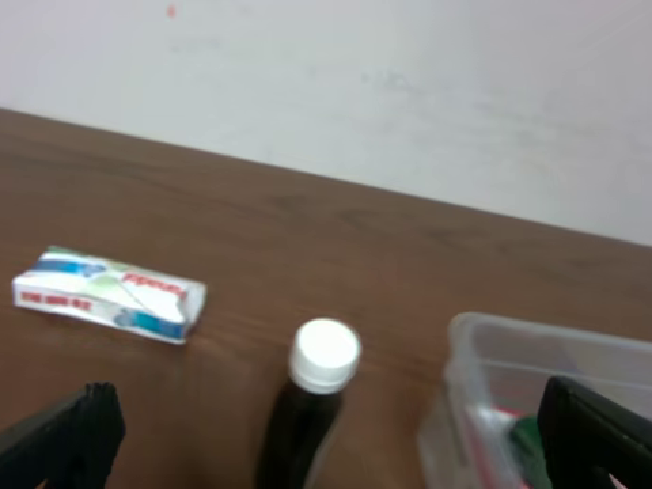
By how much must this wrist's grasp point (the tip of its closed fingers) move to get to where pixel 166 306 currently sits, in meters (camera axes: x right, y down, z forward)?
(-0.110, 0.010, 0.215)

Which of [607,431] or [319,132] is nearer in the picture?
[607,431]

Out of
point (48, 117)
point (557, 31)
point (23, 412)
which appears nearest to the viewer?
point (23, 412)

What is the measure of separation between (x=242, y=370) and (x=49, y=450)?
252mm

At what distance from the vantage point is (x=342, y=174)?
61.3cm

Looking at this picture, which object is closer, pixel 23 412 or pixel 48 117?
pixel 23 412

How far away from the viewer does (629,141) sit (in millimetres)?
582

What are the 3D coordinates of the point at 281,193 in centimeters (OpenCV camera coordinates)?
(-5.5, -6.4, 55.3)

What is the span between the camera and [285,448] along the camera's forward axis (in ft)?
0.709

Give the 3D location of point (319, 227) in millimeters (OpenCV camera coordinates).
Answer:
(-7, -19, 505)

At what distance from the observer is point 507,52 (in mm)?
525

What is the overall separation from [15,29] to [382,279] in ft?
1.718

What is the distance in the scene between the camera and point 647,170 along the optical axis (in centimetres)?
60.3

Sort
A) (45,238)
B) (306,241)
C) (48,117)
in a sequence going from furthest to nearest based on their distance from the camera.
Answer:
(48,117) → (306,241) → (45,238)

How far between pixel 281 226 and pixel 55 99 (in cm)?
35.4

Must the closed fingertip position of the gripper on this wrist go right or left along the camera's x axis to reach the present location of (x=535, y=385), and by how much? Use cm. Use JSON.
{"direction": "right", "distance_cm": 13.6}

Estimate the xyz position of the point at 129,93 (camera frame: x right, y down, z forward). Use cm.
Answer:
(-25.1, -19.3, 55.8)

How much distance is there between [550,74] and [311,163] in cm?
31.7

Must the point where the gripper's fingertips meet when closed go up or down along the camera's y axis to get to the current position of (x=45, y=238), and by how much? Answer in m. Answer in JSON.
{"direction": "up", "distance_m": 0.039}

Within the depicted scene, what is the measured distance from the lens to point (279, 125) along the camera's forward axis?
57.7 cm

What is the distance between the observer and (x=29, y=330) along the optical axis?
30.4cm

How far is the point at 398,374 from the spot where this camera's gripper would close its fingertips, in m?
0.269

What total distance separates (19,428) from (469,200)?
62.4 cm

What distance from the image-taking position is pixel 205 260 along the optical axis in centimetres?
41.1

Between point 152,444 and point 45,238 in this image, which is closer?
point 152,444

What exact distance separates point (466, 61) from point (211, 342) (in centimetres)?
43.8

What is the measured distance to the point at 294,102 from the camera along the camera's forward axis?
1.842ft
